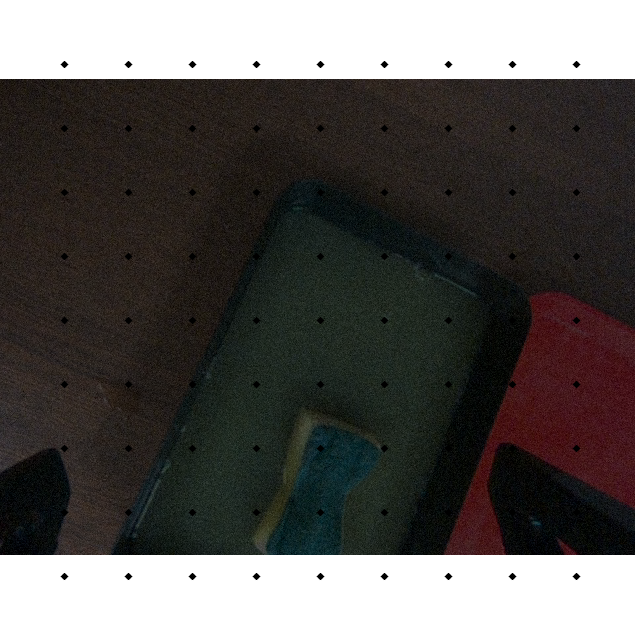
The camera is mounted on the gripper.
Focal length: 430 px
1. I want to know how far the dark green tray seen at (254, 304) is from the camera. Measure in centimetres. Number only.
29.3
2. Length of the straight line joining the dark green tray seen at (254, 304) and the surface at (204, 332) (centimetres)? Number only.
3.9
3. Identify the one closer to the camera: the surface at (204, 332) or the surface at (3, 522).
surface at (3, 522)
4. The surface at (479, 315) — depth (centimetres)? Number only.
33.3
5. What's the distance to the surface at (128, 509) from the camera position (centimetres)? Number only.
27.0
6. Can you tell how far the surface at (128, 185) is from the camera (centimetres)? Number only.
28.1
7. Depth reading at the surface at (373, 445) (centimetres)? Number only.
28.0
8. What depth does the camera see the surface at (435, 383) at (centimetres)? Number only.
32.2
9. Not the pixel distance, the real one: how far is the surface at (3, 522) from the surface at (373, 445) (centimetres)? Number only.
23.4
